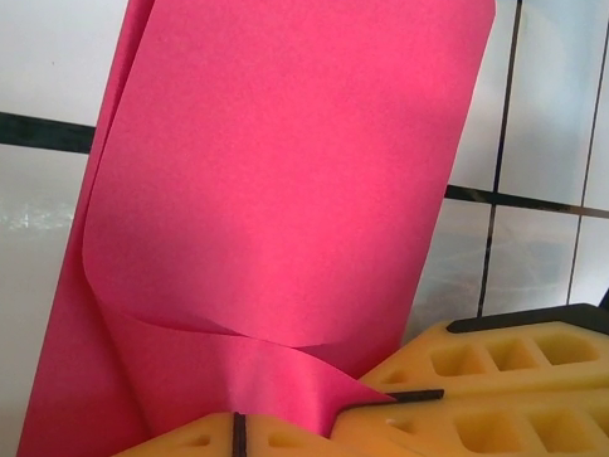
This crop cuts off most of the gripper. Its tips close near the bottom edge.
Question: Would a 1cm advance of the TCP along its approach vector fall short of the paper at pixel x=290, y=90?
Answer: yes

